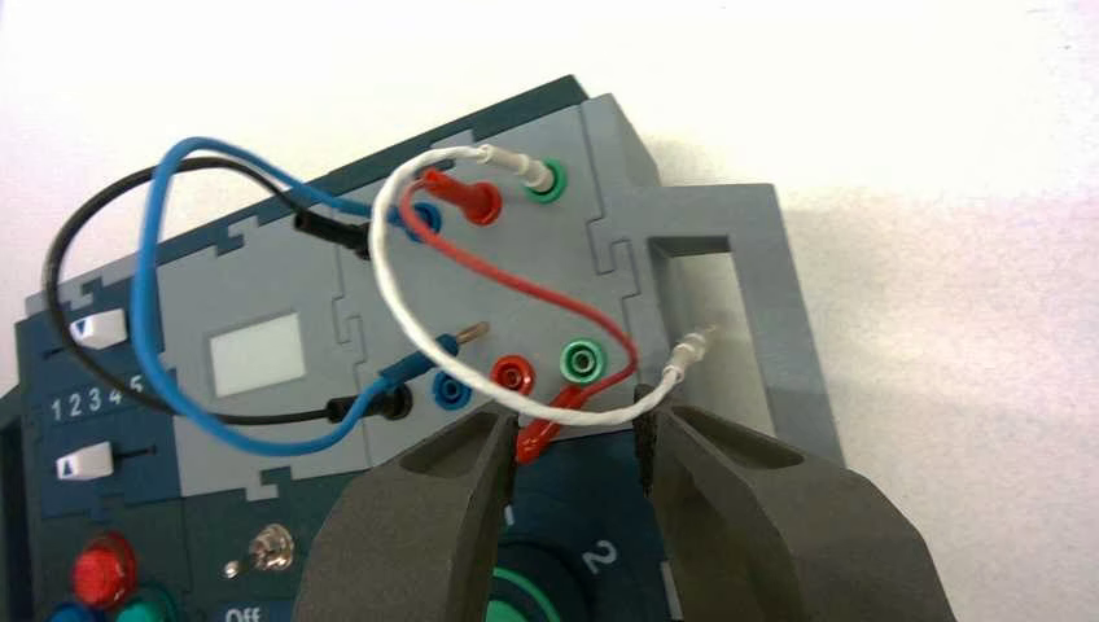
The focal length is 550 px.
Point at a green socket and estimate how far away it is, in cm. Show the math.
Position in the image: (583, 358)
Endpoints: (583, 338), (583, 385)
Size in pixels = 385 - 338 = 47 px
Actual size ≈ 1.3 cm
Depth = focal length · actual size / size in pixels = 550 · 1.3 / 47 = 15.2 cm
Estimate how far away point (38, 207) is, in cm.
42.5
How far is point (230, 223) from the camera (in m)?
0.222
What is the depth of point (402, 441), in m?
0.184
